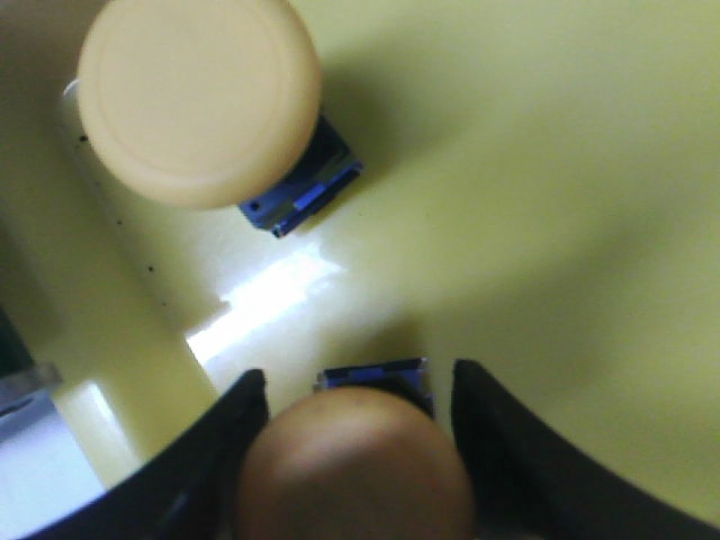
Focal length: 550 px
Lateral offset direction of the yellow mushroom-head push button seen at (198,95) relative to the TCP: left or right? left
